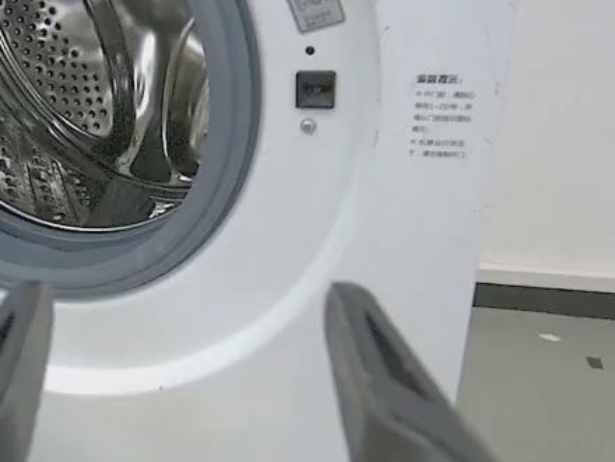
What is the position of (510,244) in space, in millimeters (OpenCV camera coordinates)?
(266, 20, 989)

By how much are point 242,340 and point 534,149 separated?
568 mm

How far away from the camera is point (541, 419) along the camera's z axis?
858mm

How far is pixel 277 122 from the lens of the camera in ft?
1.37

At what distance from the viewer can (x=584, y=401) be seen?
88.7 cm

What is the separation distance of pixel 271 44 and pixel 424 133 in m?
0.10

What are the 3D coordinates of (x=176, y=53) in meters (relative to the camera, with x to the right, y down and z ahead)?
(-0.145, -0.196, 0.760)

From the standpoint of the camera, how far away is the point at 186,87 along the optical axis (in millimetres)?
798

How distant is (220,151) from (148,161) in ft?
1.52

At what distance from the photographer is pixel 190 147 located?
83.0 centimetres

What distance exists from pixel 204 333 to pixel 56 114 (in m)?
0.45

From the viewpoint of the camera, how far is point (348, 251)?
0.43 meters

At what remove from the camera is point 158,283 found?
0.49m

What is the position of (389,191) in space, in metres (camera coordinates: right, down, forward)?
(0.045, -0.022, 0.410)

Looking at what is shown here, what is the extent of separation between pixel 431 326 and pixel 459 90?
151mm

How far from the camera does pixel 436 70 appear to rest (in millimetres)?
374

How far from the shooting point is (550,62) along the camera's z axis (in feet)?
2.85
